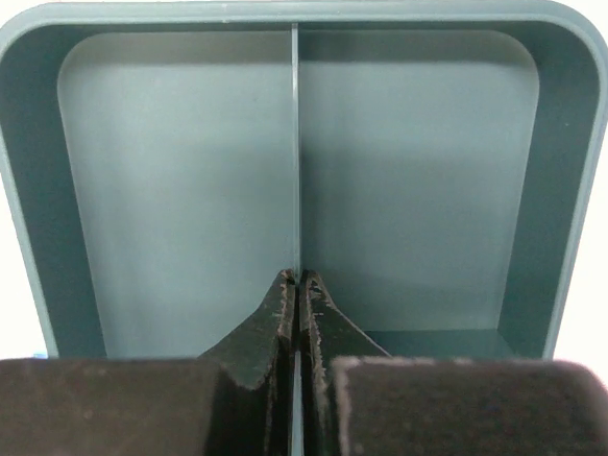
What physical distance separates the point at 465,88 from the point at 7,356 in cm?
41.1

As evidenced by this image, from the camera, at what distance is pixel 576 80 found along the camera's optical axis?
0.396ft

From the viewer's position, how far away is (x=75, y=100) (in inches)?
5.40

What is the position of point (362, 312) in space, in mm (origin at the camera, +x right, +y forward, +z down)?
(21, 167, 31)

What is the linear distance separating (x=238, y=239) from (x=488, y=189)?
8.5cm

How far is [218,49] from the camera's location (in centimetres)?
13.2

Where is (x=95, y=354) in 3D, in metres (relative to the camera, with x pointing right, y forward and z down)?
(-0.076, 0.163, 0.046)

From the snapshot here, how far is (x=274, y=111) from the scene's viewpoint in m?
0.14

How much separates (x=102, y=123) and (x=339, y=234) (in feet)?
0.28

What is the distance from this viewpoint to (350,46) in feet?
0.43

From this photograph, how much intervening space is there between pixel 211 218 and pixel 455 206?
3.23 inches

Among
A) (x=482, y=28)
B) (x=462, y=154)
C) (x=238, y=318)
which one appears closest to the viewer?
(x=482, y=28)

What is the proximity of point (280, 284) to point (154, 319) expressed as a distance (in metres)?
0.06

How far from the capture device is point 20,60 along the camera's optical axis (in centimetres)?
11.6

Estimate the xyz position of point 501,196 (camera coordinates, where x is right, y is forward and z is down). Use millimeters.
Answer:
(66, 151, -10)

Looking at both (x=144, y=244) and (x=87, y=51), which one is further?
(x=144, y=244)

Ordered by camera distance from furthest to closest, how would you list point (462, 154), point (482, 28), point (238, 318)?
point (238, 318)
point (462, 154)
point (482, 28)

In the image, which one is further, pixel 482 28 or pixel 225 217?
pixel 225 217

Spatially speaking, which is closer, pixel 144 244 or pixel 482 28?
pixel 482 28

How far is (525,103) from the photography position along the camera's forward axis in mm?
139

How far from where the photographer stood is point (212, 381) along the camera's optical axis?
0.03 m

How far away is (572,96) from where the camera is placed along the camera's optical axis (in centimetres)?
12.3

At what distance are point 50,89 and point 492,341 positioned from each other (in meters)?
0.17
